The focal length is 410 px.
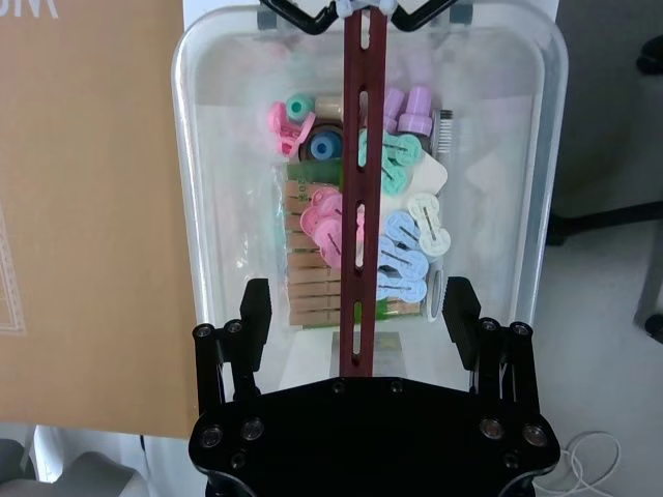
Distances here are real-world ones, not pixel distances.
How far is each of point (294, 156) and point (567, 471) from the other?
1.235 meters

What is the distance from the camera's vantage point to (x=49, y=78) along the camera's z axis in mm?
394

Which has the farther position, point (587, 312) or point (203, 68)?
point (587, 312)

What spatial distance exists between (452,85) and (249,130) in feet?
0.534

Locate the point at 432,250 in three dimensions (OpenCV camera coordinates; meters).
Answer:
(0.085, 0.000, 0.334)

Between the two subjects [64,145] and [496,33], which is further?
[64,145]

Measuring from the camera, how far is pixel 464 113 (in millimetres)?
328

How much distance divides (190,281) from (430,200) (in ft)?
0.903

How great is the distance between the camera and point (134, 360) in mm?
485

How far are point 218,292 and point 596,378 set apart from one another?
43.84 inches

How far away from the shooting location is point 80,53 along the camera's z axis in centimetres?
38.5

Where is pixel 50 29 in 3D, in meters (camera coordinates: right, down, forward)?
(-0.264, -0.208, 0.381)

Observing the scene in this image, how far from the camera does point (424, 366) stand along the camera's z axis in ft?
1.305

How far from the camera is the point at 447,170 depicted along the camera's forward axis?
34.7 cm

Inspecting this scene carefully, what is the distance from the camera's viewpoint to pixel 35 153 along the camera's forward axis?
41.7 centimetres

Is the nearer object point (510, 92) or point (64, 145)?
point (510, 92)

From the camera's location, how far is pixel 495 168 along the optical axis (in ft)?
1.082
